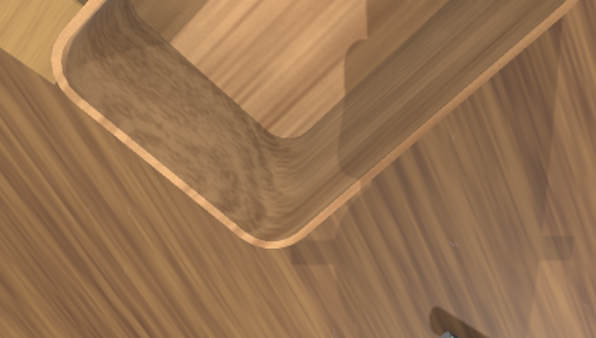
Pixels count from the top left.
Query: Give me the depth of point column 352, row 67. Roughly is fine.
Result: 30 centimetres
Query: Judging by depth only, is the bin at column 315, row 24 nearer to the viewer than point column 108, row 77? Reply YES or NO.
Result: NO
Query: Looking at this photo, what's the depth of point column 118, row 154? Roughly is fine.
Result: 33 centimetres
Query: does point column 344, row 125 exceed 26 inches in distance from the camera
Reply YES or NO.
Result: NO
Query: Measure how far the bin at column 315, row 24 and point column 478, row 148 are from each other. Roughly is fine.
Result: 9 centimetres
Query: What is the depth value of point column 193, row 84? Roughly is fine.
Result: 29 centimetres
